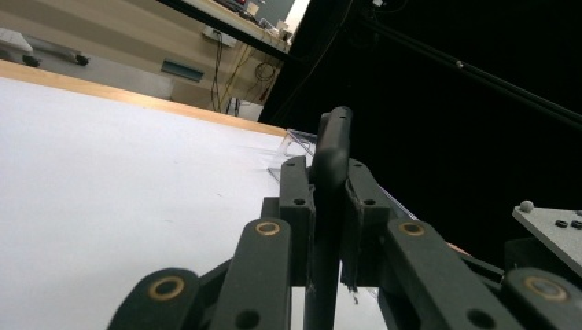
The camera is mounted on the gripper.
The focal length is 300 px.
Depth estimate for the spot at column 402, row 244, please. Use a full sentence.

The spot at column 402, row 244 is at a depth of 67 mm.

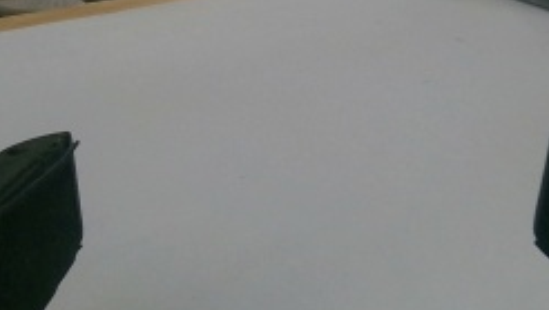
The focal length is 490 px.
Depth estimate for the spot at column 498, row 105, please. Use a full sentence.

The spot at column 498, row 105 is at a depth of 305 mm.

